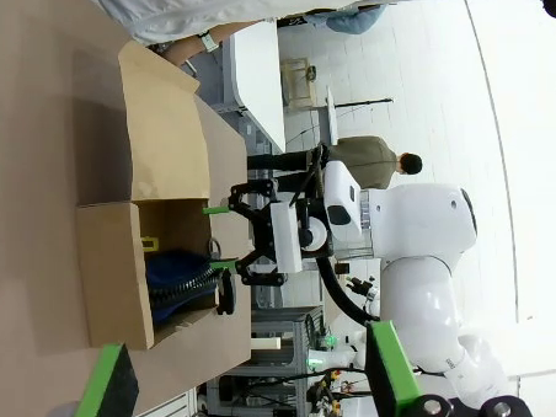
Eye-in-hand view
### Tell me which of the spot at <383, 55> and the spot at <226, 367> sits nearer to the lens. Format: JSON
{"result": "spot at <226, 367>"}

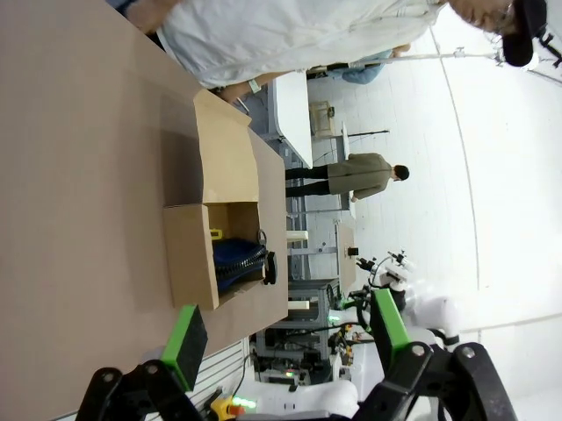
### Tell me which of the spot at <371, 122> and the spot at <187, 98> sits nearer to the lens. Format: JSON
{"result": "spot at <187, 98>"}

